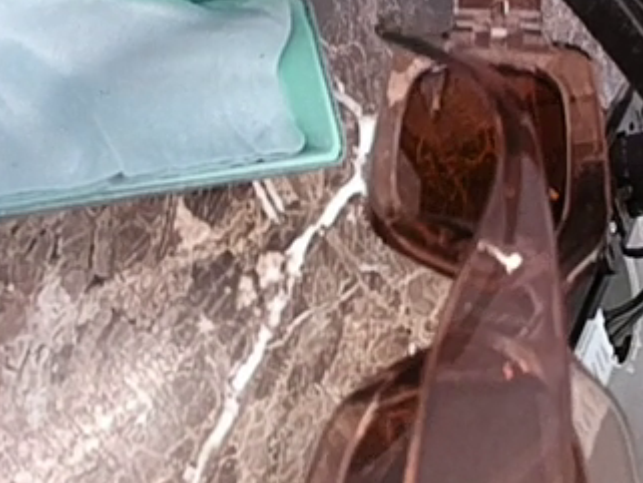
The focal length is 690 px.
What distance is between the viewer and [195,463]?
0.198m

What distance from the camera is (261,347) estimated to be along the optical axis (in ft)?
0.737

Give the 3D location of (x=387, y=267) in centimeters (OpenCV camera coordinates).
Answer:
(2.7, 1.1, 27.9)

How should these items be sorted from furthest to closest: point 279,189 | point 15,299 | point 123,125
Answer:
point 279,189 > point 123,125 > point 15,299

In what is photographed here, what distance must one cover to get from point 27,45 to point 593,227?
0.145 metres

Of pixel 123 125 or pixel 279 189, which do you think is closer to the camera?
pixel 123 125

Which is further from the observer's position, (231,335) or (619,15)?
(231,335)

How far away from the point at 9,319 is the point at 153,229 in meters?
0.053

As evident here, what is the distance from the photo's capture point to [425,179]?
115mm

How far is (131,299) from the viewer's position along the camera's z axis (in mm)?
191

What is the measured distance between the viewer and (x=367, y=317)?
0.870 feet

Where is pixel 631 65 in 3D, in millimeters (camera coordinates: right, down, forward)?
(61, -35, 123)

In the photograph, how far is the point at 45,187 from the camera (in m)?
0.164

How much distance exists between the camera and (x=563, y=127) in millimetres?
122

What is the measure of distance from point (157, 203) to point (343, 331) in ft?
0.293

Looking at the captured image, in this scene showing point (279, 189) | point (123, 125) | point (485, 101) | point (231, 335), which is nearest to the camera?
point (485, 101)

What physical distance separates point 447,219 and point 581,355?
33.8 cm

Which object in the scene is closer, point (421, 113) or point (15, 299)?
point (421, 113)

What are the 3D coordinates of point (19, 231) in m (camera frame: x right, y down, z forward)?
(-0.079, -0.003, 0.169)

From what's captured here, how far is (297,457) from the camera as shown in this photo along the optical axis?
0.747 feet

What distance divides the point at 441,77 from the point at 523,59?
23 mm

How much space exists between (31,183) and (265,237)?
90 millimetres

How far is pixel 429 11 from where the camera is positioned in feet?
1.100
